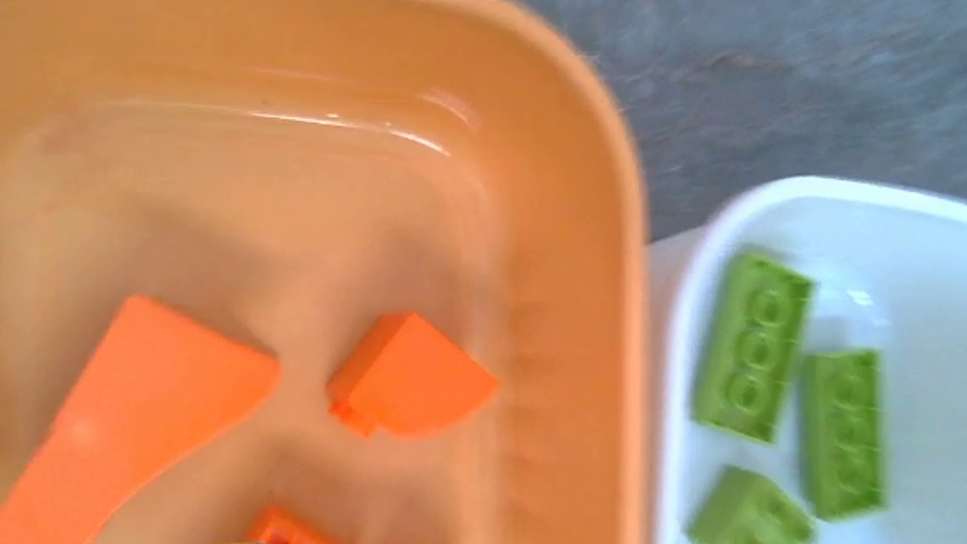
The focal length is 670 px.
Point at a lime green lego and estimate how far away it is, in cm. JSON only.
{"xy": [842, 422], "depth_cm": 25.4}
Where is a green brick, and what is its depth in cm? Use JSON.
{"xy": [755, 332], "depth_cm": 24.0}
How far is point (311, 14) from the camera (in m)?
0.144
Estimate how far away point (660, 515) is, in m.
0.165
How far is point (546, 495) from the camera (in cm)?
18.8
